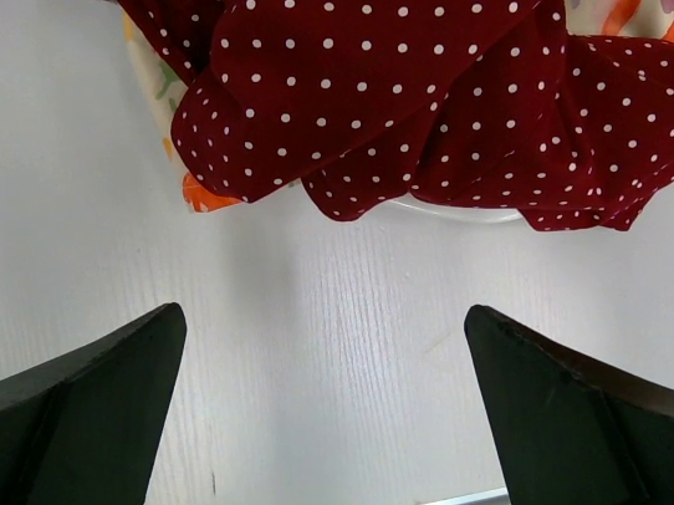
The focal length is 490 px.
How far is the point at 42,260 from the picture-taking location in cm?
29.1

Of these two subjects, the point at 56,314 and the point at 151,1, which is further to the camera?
the point at 56,314

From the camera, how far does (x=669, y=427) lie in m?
0.061

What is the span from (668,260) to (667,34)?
19.1cm

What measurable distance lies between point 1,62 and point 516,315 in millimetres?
371

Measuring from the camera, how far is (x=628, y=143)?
20.6 cm

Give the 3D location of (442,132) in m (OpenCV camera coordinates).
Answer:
(0.040, -0.046, 0.184)

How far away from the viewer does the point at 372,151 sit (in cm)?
17.8

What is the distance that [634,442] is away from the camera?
6.8cm

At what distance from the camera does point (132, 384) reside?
10.8cm

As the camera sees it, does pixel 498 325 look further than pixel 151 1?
No

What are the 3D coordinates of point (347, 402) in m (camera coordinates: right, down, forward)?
(0.007, 0.101, 0.327)

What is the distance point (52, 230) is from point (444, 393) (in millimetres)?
276

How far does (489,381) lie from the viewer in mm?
129

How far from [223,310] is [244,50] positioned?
19.1cm

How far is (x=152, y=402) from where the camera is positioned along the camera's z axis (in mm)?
120

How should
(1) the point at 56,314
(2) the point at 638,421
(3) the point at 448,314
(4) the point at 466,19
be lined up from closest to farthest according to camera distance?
1. (2) the point at 638,421
2. (4) the point at 466,19
3. (1) the point at 56,314
4. (3) the point at 448,314
